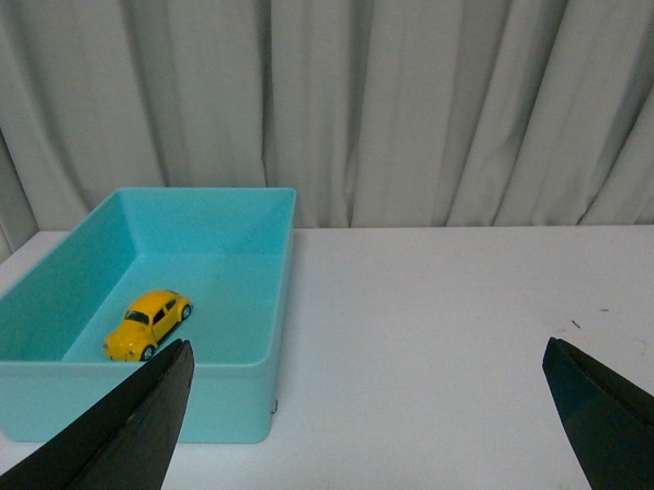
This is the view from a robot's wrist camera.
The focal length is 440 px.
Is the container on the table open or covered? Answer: It is open at the top, with no lid on it.
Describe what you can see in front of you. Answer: A white table stands in front of a pale grey curtain, with an open turquoise bin on the left side holding a small yellow toy car. The rest of the tabletop is mostly bare apart from a few small dark marks on the right. The dark tips of your gripper show at the lower left and right edges.
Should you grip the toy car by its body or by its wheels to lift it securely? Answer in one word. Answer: Body
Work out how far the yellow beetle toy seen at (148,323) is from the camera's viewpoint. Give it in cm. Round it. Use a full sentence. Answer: Along the camera's viewing axis, the yellow beetle toy seen at (148,323) is 42 centimeters out.
